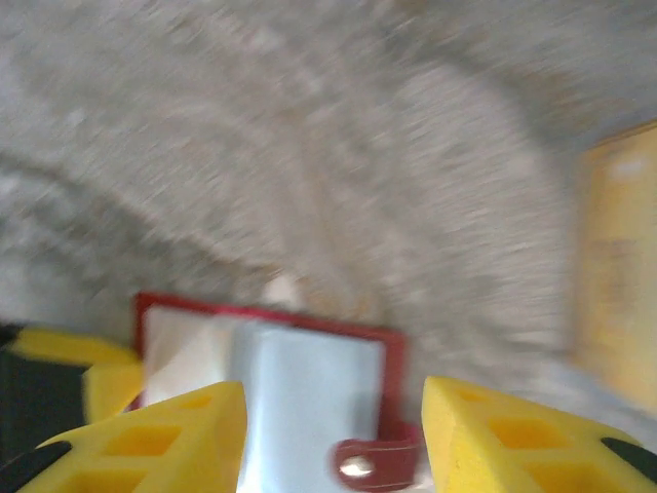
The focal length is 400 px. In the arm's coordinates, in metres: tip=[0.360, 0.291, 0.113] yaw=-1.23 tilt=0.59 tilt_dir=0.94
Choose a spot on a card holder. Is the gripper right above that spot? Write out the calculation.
Card holder: at (267, 380)
Where the gripper would land: (409, 328)
Error right in the image ~ -0.070 m
Error up in the image ~ -0.027 m
Image right, in the arm's axes = (cos(yaw), sin(yaw)) = (cos(-1.23), sin(-1.23)) = (0.334, -0.942)
Image up, in the arm's axes = (-sin(yaw), cos(yaw)) = (0.942, 0.334)
Move = error right * image right + error up * image up = -0.070 * (0.334, -0.942) + (-0.027) * (0.942, 0.334) = (-0.049, 0.057) m
New position = tip + move = (0.360, 0.291) + (-0.049, 0.057) = (0.311, 0.348) m
Length of the move = sqrt((-0.049)**2 + 0.057**2) = 0.075 m
Lined up (within 0.02 m)? 0.075 >= 0.02, so no
